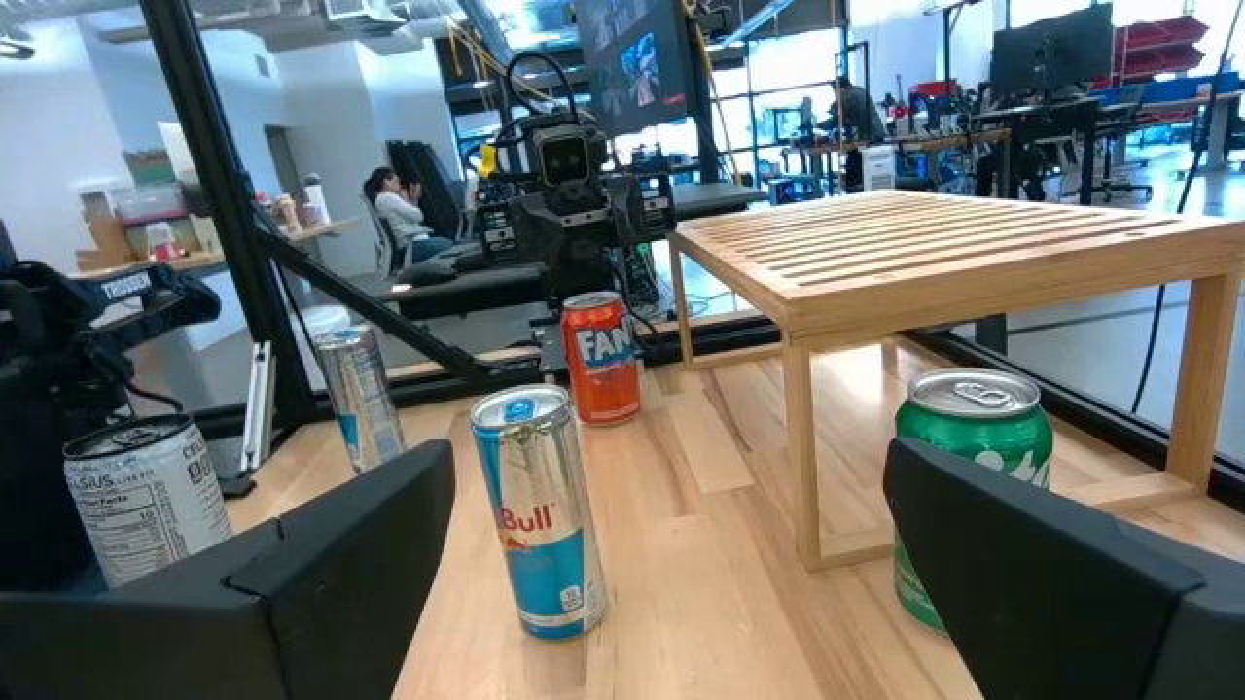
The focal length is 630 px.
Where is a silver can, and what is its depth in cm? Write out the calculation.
Location: (347, 349)
Edge pixels: (333, 406), (385, 391)
Apparent size = √((385 - 333)² + (406 - 391)²) = 54 px
True size ≈ 4.6 cm
Depth = focal length · true size / apparent size = 630 · 4.6 / 54 = 53.7 cm
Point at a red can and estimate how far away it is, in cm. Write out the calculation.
Location: (598, 347)
Edge pixels: (590, 294), (612, 423)
Apparent size = √((612 - 590)² + (423 - 294)²) = 131 px
True size ≈ 12.5 cm
Depth = focal length · true size / apparent size = 630 · 12.5 / 131 = 60.1 cm
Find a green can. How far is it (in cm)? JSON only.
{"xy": [969, 411], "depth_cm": 26.8}
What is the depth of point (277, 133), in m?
4.763
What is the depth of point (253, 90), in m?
4.552
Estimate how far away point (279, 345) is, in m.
0.725
